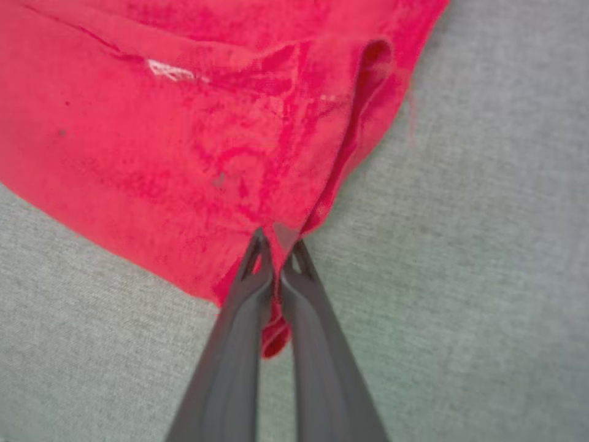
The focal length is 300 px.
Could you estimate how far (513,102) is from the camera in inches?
4.44

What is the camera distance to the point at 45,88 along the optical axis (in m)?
0.116

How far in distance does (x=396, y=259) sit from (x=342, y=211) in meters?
0.026

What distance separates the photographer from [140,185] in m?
0.113

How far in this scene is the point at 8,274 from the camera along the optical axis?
12.1cm

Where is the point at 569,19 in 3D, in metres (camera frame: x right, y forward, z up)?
(0.107, 0.115, 0.078)

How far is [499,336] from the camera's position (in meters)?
0.110

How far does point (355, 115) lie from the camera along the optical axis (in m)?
0.107

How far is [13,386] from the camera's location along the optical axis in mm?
123

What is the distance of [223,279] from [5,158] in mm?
111

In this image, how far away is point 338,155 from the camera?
0.350 ft

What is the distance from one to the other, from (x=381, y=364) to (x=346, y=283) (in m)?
0.032

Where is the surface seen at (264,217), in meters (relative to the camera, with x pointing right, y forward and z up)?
(-0.011, 0.107, 0.002)

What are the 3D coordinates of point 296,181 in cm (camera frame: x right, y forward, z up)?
(0.1, 10.3, 1.4)

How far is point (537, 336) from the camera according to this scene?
0.109m

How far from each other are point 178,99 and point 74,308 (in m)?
0.097

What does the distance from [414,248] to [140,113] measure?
4.65 inches

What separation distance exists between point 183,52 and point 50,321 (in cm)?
12.6
